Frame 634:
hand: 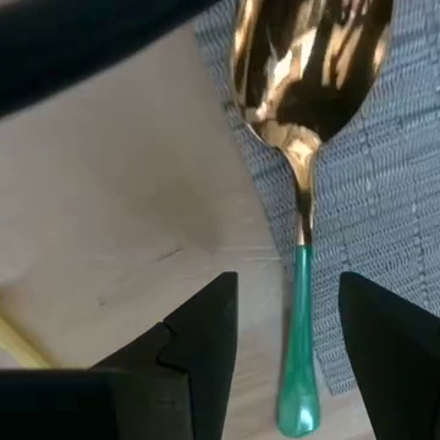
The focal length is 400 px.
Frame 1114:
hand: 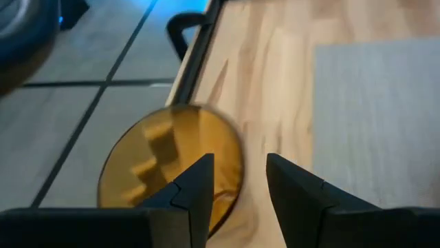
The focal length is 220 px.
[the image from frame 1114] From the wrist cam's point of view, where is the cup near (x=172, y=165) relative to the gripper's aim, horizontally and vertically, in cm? 4.3 centimetres left, then 2.0 centimetres down.
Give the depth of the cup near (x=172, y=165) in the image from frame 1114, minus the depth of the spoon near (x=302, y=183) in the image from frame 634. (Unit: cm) 3.4 centimetres.
